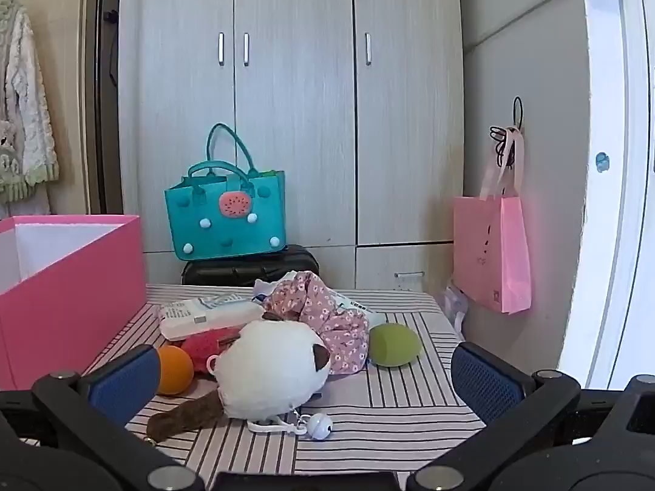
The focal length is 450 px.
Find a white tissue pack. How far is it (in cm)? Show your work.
Pixel: (205, 317)
Edge pixels: (160, 324), (260, 303)
Size in pixels = √((260 - 160)² + (324 - 303)²) = 102 px
Actual size ≈ 9.3 cm
Distance = focal length · actual size / size in pixels = 450 · 9.3 / 102 = 41.0 cm
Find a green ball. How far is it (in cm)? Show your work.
Pixel: (393, 345)
Edge pixels: (368, 345), (421, 345)
Size in pixels = 421 - 368 = 53 px
Actual size ≈ 4.8 cm
Distance = focal length · actual size / size in pixels = 450 · 4.8 / 53 = 40.8 cm
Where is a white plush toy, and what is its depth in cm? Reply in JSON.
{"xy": [272, 366], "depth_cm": 29.8}
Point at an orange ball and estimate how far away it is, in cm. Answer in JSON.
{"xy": [175, 370], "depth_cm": 33.9}
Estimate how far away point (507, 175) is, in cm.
101.5
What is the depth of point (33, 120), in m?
1.153
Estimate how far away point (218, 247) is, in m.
1.159
